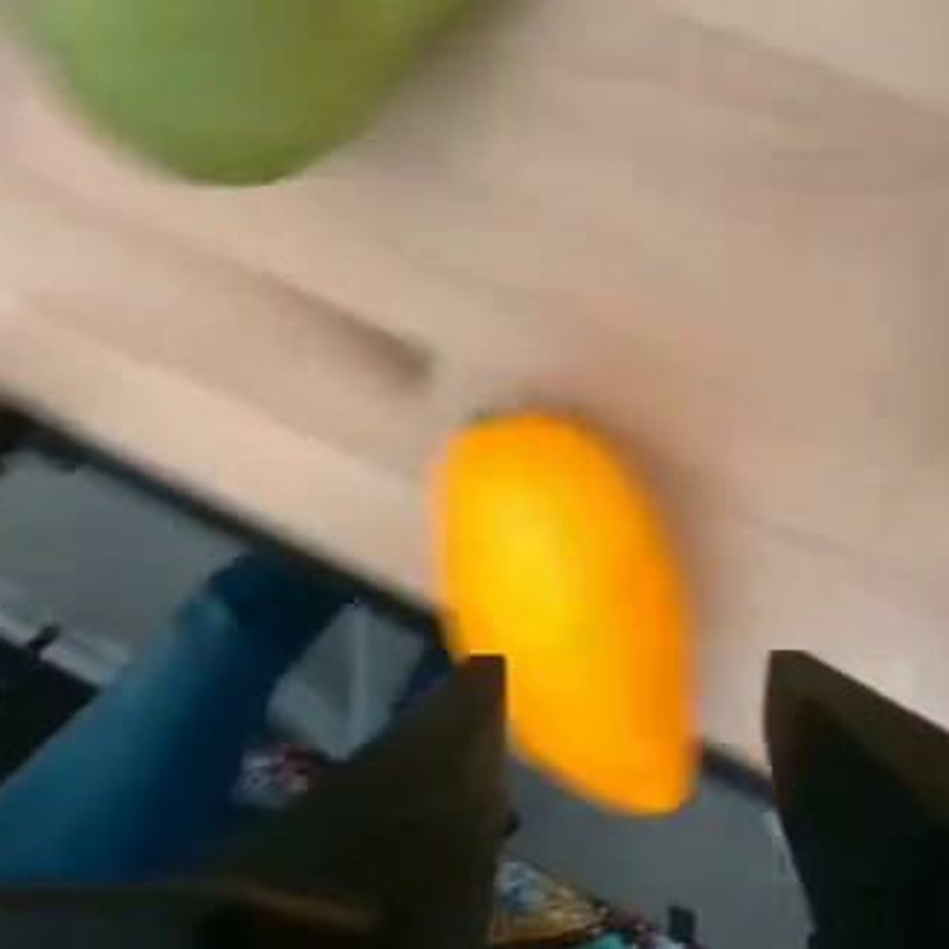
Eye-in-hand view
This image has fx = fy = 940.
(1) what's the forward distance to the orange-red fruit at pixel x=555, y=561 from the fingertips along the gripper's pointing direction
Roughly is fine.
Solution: Around 10 centimetres
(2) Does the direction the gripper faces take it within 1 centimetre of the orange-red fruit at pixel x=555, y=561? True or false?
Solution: False
